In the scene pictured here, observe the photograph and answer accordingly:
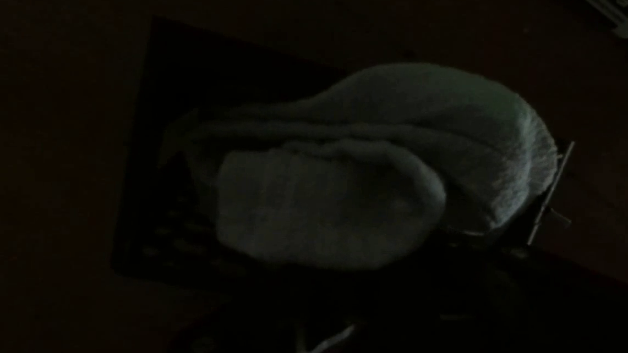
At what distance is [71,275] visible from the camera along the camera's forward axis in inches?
10.55

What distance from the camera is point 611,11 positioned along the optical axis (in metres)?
0.237

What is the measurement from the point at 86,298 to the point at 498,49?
1.024 feet

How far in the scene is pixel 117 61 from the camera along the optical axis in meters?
0.234

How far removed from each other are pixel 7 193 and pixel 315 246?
23.0 cm

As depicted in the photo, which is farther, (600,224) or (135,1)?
(600,224)

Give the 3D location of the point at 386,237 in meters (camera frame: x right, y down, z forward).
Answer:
(0.020, 0.017, 0.113)

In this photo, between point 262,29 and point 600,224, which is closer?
point 262,29

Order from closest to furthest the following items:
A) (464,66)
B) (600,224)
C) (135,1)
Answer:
(135,1) < (464,66) < (600,224)

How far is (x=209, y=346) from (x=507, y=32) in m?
0.250

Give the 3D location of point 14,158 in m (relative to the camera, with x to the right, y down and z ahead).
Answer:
(-0.177, -0.011, 0.244)

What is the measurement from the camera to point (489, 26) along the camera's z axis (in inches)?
9.68

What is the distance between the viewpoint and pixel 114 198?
0.840 ft

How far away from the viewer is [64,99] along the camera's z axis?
0.237 m

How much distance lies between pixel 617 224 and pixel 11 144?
0.408 meters

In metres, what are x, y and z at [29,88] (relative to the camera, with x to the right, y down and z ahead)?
(-0.161, -0.050, 0.234)

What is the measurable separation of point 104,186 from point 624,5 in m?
0.334

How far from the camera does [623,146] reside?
0.276m

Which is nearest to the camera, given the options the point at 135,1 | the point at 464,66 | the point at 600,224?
the point at 135,1

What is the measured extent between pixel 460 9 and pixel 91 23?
0.214 m

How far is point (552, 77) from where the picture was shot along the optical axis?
25.8 cm

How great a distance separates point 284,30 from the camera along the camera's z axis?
23.7 centimetres

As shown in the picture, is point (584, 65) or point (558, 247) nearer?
point (584, 65)
